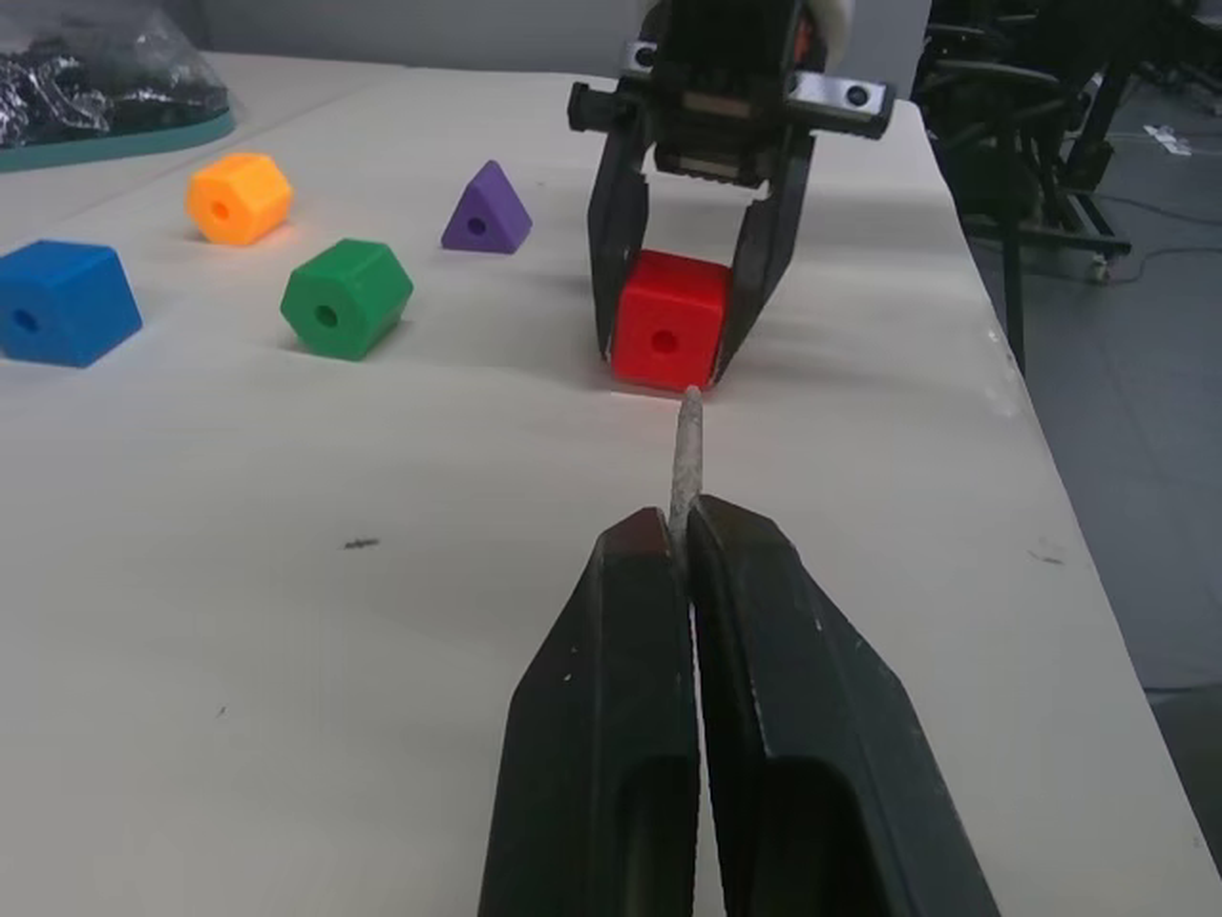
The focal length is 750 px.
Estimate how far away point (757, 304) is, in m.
0.210
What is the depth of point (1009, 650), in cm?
15.4
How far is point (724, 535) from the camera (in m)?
0.083
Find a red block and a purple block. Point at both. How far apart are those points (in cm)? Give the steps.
Red block: at (667, 325), depth: about 21.3 cm
Purple block: at (485, 209), depth: about 29.5 cm
Gap in the image plane: about 8.9 cm
Depth gap = 29.5 - 21.3 = 8.2 cm
Distance = sqrt(gap in the image plane^2 + depth gap^2) = sqrt(8.9^2 + 8.2^2) = 12.1 cm
